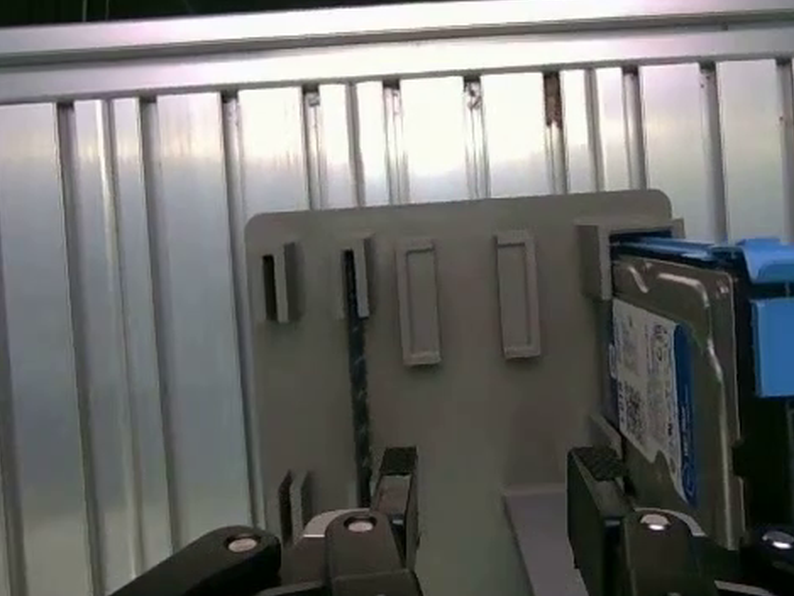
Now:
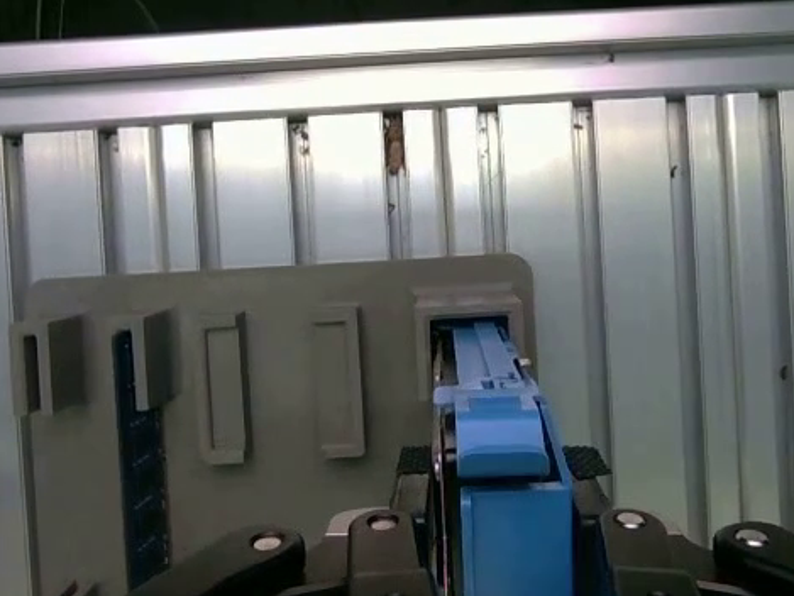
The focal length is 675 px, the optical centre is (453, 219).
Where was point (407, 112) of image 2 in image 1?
[563, 72]
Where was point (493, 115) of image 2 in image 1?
[631, 76]
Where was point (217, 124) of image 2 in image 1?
[404, 82]
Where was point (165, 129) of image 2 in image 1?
[359, 86]
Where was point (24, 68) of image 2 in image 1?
[240, 35]
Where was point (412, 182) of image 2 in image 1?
[568, 130]
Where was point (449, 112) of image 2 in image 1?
[598, 72]
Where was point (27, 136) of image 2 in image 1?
[242, 93]
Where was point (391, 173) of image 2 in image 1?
[547, 124]
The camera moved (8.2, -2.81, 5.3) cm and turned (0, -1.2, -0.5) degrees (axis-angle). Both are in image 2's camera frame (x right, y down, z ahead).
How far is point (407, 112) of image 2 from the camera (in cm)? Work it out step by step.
Match in image 1: (563, 72)
Lens distortion: small
Corrected for the turn = (563, 72) rotated by (0, 1.2, 0.5) degrees = (579, 72)
Parallax in x = 579 - 407 = 172 px
Pixels from centre = 579 - 453 = 126 px
Depth = (focal length × move right - pixels from centre × move ahead) / parallax = (675 × 8.2 - 126 × 5.3) / 172 = (5535 - 667.8) / 172 = 4867.2 / 172 = 28.3 cm
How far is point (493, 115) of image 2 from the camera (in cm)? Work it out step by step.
Match in image 1: (631, 76)
Lens distortion: small
Corrected for the turn = (631, 76) rotated by (0, 1.2, 0.5) degrees = (647, 77)
Parallax in x = 647 - 493 = 154 px
Pixels from centre = 647 - 453 = 194 px
Depth = (focal length × move right - pixels from centre × move ahead) / parallax = (675 × 8.2 - 194 × 5.3) / 154 = (5535 - 1028.2) / 154 = 4506.8 / 154 = 29.3 cm
